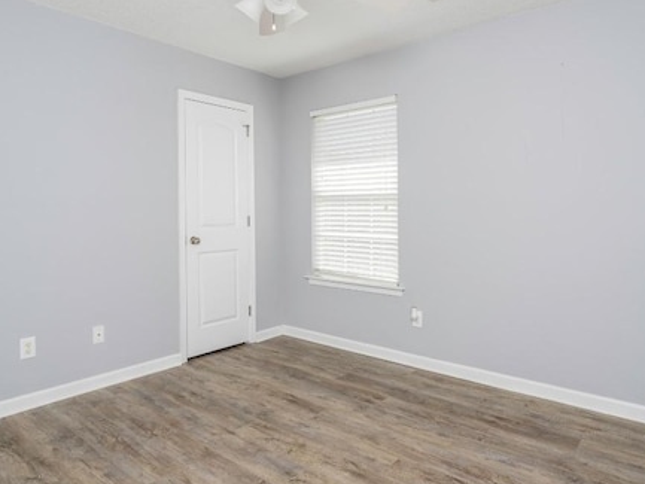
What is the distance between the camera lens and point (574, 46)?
9.31ft

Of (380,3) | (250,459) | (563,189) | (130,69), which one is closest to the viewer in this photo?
(380,3)

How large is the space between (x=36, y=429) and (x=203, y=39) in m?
2.86

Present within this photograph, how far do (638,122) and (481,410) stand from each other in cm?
197

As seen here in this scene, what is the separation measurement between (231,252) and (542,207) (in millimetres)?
2636

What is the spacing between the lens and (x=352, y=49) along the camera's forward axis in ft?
12.3

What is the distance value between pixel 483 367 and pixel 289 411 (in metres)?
1.44

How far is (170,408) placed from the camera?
3013 millimetres

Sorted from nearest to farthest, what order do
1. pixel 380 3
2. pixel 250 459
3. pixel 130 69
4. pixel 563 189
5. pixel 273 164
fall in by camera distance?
pixel 380 3 → pixel 250 459 → pixel 563 189 → pixel 130 69 → pixel 273 164

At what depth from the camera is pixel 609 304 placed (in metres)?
2.78

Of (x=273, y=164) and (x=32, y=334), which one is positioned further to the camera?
(x=273, y=164)

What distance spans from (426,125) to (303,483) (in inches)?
103

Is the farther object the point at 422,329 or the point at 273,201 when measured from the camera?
the point at 273,201

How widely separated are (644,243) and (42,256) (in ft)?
12.2

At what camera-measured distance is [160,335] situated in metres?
3.73

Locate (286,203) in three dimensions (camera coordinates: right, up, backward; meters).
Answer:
(-0.36, 0.40, -4.66)

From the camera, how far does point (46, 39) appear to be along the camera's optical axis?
3.02m

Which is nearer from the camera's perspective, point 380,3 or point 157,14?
point 380,3

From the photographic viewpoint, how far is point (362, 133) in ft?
13.2

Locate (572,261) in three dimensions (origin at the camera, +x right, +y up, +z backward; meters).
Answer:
(1.60, -0.12, -2.91)

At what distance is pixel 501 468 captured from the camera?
2270mm

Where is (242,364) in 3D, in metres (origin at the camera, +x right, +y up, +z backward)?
(-0.66, -1.00, -3.86)

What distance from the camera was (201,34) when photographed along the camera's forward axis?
3.46 metres
